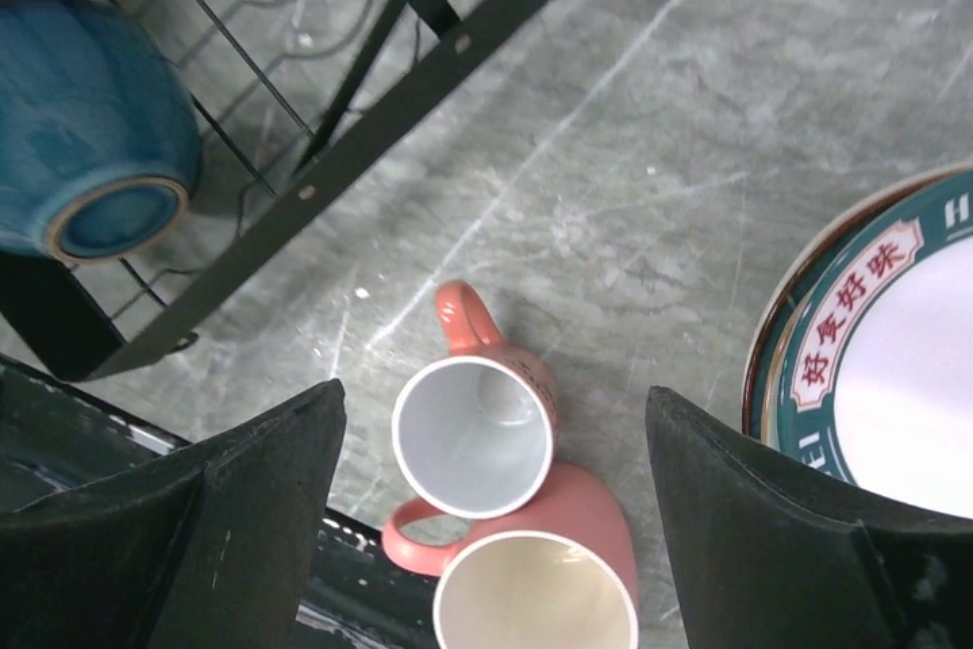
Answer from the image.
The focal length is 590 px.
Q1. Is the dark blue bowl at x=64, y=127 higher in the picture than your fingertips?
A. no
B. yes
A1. B.

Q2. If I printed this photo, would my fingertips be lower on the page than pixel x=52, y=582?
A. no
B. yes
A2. A.

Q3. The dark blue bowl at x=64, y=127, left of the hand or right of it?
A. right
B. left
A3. B.

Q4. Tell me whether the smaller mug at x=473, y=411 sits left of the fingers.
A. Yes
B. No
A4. A.

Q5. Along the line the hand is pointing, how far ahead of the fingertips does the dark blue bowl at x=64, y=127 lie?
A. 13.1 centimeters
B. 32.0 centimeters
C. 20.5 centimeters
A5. A.

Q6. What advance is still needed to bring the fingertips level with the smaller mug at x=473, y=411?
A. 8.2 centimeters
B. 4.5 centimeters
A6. A.

